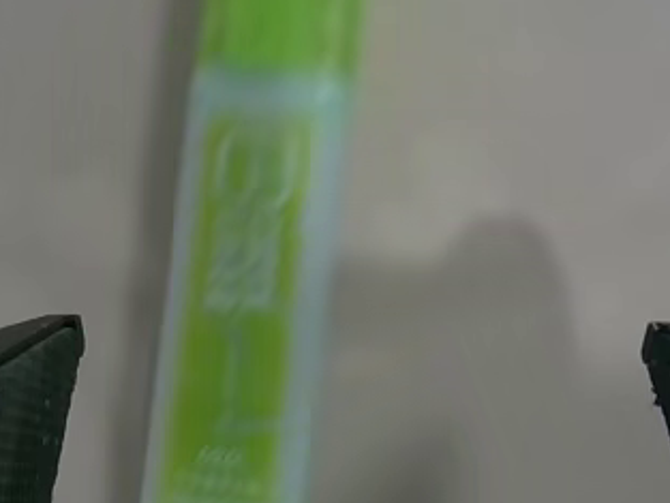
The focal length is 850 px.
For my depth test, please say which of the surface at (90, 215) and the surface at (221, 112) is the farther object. the surface at (90, 215)
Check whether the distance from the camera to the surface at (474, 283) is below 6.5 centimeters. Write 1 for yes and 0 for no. 0
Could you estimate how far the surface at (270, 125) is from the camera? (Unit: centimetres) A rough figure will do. ~13 centimeters
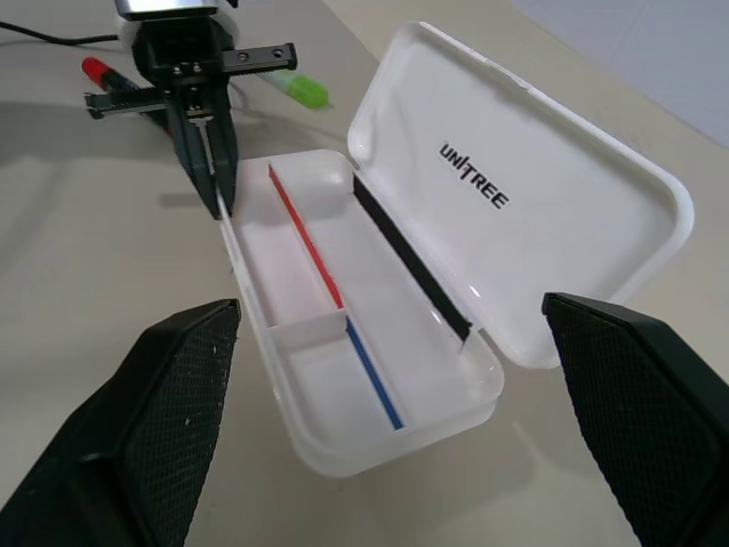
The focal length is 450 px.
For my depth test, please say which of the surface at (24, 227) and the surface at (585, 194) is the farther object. the surface at (24, 227)
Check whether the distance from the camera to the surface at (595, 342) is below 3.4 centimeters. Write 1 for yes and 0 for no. 0
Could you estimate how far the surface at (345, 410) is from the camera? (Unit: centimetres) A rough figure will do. ~22 centimeters
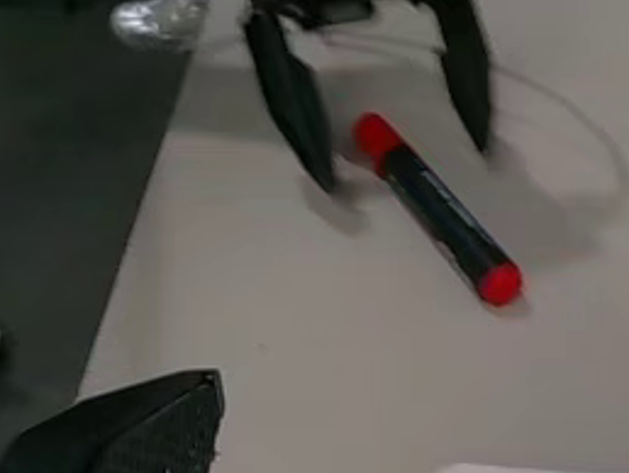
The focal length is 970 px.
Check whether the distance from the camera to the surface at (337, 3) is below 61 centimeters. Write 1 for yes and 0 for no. 1
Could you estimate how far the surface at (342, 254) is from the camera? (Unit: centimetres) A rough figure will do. ~38 centimeters
